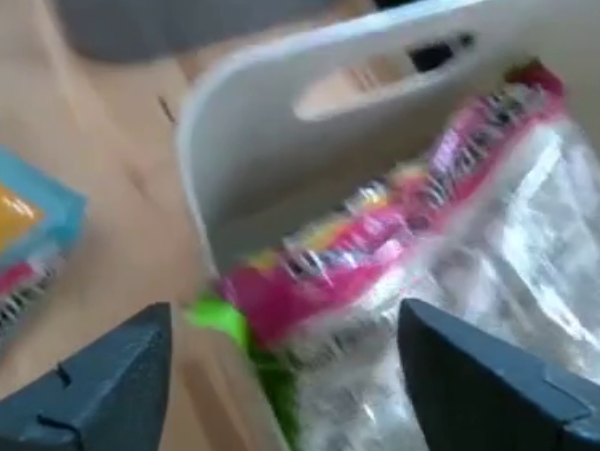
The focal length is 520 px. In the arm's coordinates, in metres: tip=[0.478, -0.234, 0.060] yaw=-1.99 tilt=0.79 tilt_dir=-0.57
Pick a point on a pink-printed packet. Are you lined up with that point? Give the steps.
Pink-printed packet: pixel (393, 247)
Spot straight below the gripper: (291, 320)
Gap right in the image ≈ 0.023 m
Gap up in the image ≈ 0.017 m
Image right, in the arm's axes = (cos(yaw), sin(yaw)) = (cos(-1.99), sin(-1.99)) = (-0.407, -0.913)
Image up, in the arm's axes = (-sin(yaw), cos(yaw)) = (0.913, -0.407)
Move = gap right × image right + gap up × image up = 0.023 × (-0.407, -0.913) + 0.017 × (0.913, -0.407) = (0.006, -0.028) m
New position = tip + move = (0.478, -0.234) + (0.006, -0.028) = (0.484, -0.262) m
Length of the move = √(0.006² + (-0.028)²) = 0.029 m
Lined up (within 0.02 m)? 0.029 ≥ 0.02, so no
